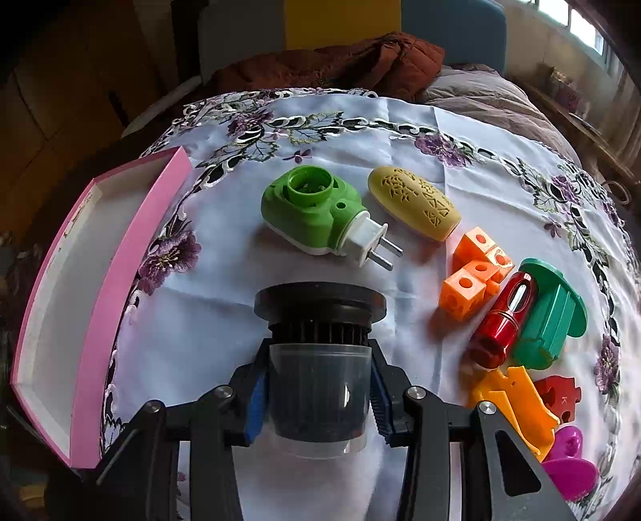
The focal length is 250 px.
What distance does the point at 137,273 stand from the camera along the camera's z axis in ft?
0.525

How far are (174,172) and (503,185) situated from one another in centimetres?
32.8

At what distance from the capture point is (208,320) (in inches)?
5.45

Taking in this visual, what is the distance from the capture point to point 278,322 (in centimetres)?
9.5

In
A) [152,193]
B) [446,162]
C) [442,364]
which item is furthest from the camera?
[446,162]

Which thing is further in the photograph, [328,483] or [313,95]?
[313,95]

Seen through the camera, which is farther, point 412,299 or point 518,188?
point 518,188

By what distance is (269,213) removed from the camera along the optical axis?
0.474ft

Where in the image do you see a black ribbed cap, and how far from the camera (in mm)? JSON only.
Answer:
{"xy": [318, 384], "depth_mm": 80}

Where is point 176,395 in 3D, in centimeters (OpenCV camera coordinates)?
(-8.4, 6.7, 11.6)

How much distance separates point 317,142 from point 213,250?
148 mm

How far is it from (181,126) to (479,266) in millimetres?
427

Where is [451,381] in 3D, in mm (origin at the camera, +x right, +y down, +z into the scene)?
(73, 56, 113)

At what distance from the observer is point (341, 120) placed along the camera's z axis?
0.243 m

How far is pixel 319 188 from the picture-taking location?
141 mm

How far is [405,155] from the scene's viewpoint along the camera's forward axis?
206 mm

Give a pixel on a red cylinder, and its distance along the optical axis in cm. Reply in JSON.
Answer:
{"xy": [502, 322], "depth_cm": 10.6}

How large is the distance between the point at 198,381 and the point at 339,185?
14.1 centimetres

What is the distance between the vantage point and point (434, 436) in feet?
0.179
